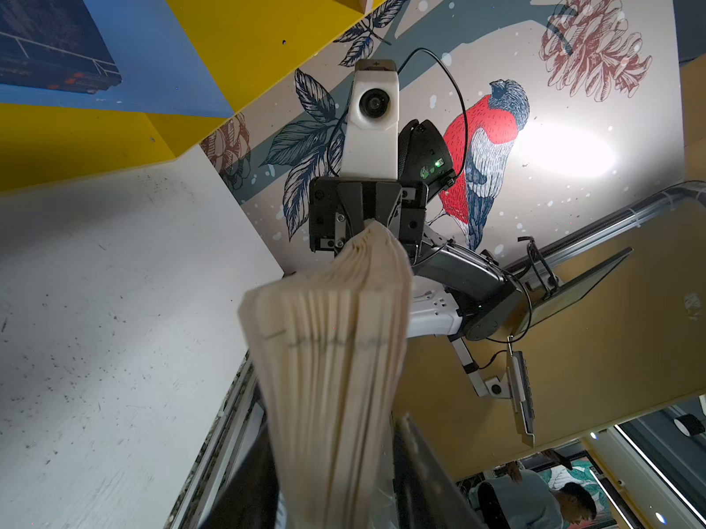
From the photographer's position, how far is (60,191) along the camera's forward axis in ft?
0.995

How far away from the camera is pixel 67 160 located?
1.034ft

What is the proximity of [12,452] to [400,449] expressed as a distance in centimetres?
28.3

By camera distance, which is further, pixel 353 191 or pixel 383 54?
pixel 383 54

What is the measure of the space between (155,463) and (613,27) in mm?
979

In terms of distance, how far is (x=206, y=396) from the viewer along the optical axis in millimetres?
366

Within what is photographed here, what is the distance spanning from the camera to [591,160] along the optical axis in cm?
70.7

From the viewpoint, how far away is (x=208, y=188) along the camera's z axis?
58.7cm

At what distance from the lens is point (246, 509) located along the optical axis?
0.063 m

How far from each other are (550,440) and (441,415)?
0.384 meters

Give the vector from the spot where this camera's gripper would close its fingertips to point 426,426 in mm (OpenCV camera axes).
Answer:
(267, 501, 1014)

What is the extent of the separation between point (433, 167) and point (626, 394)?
3.846ft

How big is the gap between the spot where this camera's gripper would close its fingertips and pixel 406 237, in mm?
199

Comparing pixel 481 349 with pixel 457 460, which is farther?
pixel 457 460

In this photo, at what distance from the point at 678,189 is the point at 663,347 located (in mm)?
496

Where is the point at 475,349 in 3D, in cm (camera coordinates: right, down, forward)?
(33.5, 22.0, 85.1)

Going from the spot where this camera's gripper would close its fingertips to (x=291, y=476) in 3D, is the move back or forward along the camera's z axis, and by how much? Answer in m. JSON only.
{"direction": "back", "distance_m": 0.026}

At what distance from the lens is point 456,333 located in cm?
53.6

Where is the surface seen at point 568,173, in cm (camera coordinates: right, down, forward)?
(50.1, -19.8, 71.9)

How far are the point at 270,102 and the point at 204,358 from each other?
0.531 meters

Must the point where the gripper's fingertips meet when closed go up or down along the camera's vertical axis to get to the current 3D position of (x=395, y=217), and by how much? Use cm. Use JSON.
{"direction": "up", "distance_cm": 8.5}

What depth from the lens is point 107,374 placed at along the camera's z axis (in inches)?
10.70

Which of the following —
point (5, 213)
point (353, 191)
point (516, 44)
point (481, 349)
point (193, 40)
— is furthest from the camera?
point (481, 349)

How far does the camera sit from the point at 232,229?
1.986 ft

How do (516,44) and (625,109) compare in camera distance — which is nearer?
(516,44)

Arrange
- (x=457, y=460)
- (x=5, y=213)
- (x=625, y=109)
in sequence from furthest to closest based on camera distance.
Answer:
(x=457, y=460) > (x=625, y=109) > (x=5, y=213)

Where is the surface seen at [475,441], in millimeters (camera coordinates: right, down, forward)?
(446, 606, 1136)
